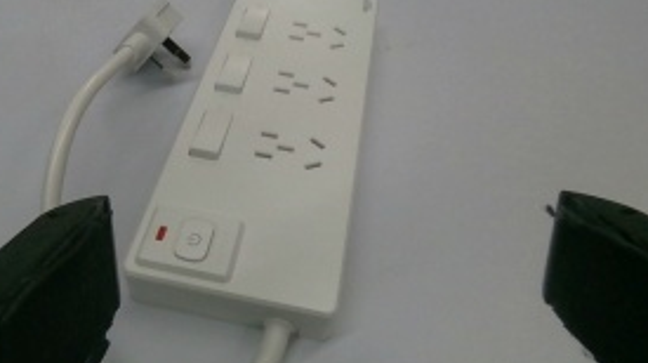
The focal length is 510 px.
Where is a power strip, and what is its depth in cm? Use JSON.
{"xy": [236, 258], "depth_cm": 20.5}
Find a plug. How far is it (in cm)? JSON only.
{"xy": [151, 29], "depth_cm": 26.9}
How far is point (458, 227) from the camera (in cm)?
25.0
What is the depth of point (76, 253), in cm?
7.8
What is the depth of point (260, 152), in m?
0.238
